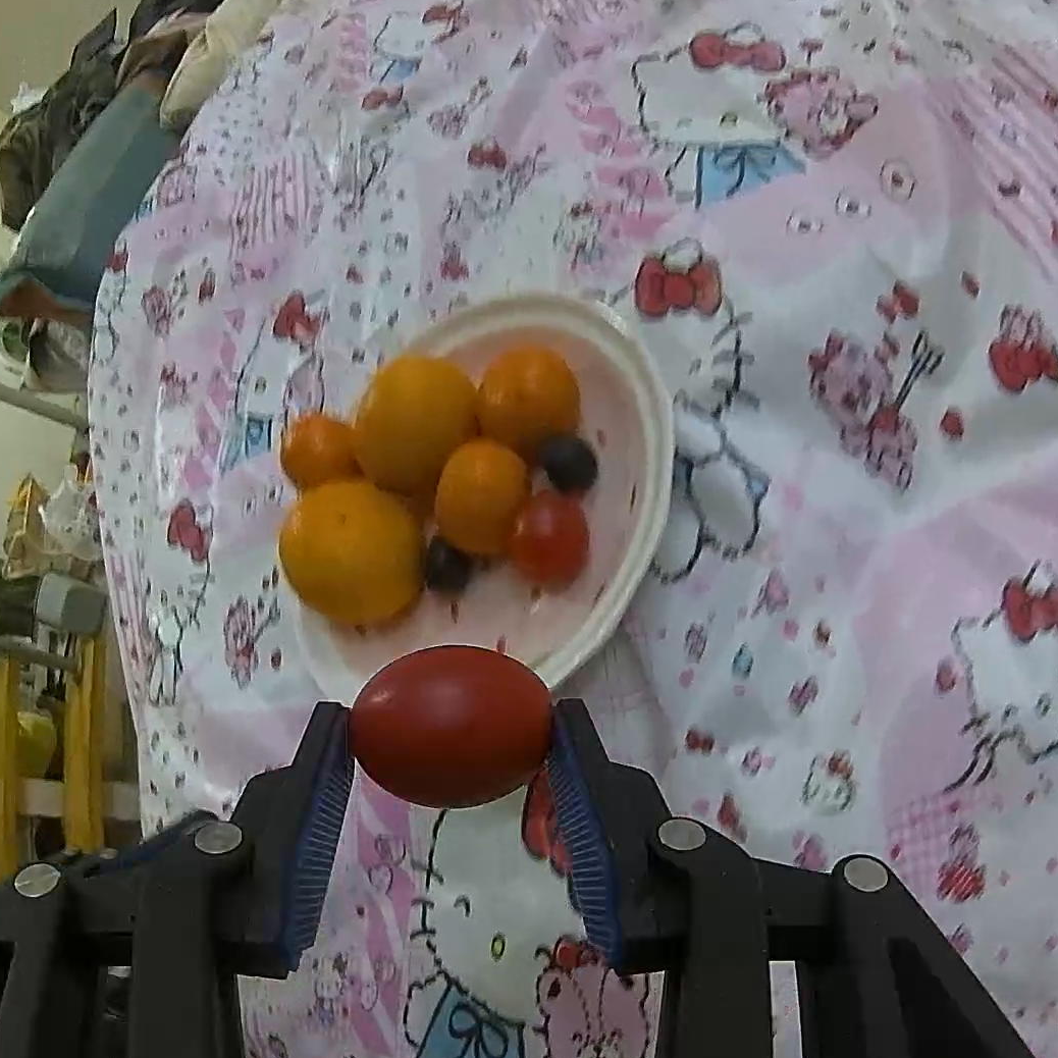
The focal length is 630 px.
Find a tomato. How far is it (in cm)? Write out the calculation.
Location: (551, 528)
Opposite edges: (533, 583), (570, 498)
Span in the image = sqrt((570 - 533)**2 + (583 - 498)**2) = 93 px
Actual span ~ 3.3 cm
Depth = focal length * actual span / span in the image = 630 * 3.3 / 93 = 22.4 cm
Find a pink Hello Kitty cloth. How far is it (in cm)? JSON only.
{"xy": [924, 182], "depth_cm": 14.6}
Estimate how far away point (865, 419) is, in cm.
16.8
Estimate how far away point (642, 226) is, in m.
0.236
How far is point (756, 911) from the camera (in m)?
0.061
